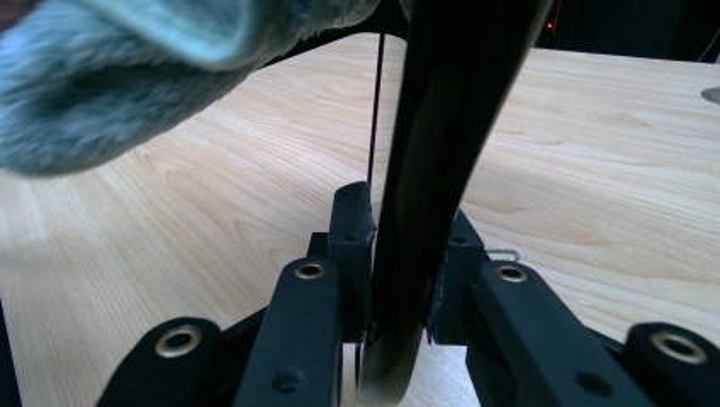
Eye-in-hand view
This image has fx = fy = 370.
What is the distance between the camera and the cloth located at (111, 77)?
8 centimeters
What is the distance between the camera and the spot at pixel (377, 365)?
9 centimeters
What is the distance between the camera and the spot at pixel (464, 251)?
8 centimeters
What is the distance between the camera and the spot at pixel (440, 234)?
7 centimeters
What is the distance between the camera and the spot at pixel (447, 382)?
16 centimeters
